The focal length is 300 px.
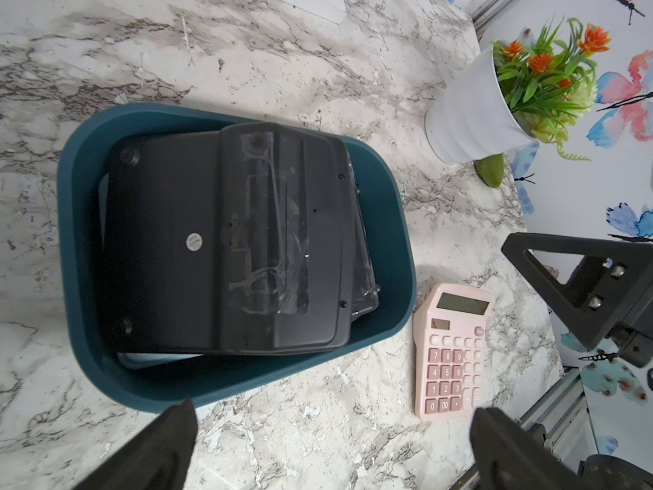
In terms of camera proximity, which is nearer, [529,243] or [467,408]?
[529,243]

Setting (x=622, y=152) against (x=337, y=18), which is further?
(x=622, y=152)

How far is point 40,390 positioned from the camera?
17.3 cm

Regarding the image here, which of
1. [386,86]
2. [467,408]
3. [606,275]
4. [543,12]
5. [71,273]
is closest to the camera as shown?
[71,273]

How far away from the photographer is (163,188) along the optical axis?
16.9 cm

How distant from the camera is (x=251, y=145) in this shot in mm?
158

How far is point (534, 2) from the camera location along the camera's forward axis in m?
0.582

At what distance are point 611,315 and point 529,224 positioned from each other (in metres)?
0.562

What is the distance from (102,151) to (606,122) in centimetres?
73.0

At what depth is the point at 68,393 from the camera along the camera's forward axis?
17.9cm

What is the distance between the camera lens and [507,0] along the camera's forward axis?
603 millimetres

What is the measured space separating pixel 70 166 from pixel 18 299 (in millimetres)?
87

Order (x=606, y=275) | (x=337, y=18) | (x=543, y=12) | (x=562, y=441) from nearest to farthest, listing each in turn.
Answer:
(x=606, y=275), (x=337, y=18), (x=562, y=441), (x=543, y=12)

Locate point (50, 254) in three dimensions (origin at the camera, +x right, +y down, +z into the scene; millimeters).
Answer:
(-172, 6, 188)

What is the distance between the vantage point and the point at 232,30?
299 millimetres

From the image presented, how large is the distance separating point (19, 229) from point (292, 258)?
0.558ft

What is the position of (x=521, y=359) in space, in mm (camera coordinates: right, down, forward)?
(317, 174, 475)

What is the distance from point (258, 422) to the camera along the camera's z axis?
0.235 meters

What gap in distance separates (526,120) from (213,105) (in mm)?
362

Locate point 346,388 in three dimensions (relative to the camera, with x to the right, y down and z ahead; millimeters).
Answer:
(19, 130, 286)

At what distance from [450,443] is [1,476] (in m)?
0.387

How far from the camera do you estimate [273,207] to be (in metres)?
0.156

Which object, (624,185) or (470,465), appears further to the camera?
(624,185)
